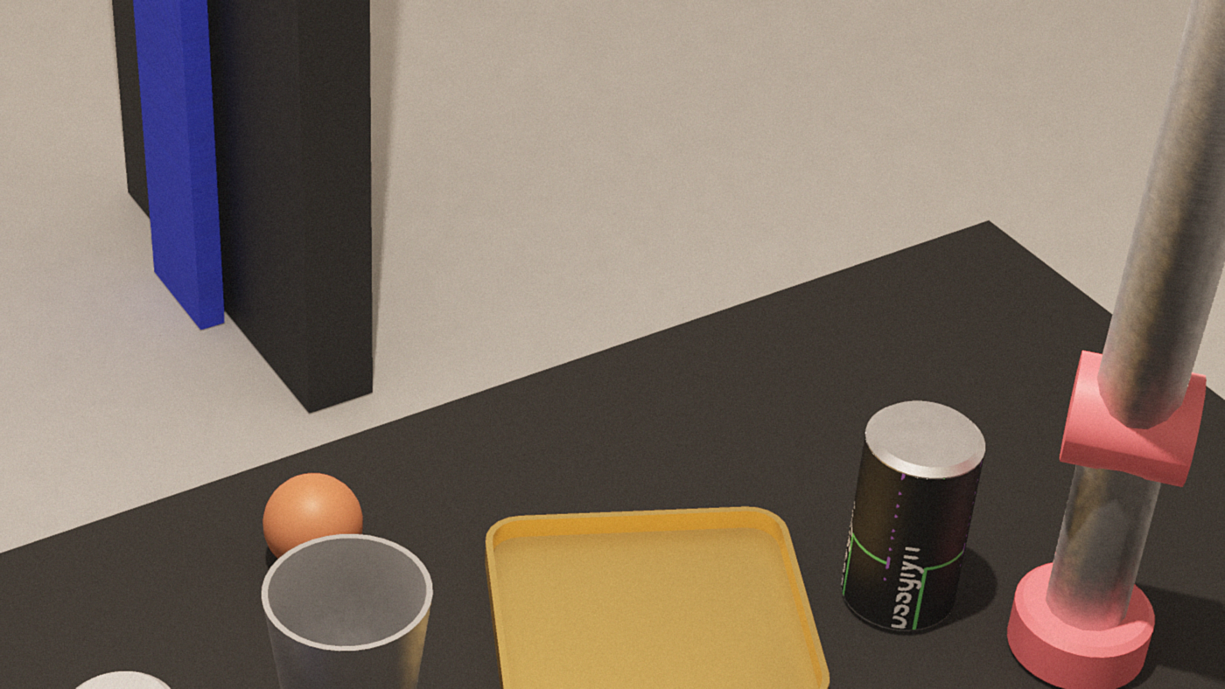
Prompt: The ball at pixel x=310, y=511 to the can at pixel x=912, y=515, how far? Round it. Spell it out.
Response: thirty-three centimetres

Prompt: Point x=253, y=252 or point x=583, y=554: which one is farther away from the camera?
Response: point x=253, y=252

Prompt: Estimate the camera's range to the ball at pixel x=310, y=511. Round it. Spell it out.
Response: one hundred twenty-seven centimetres

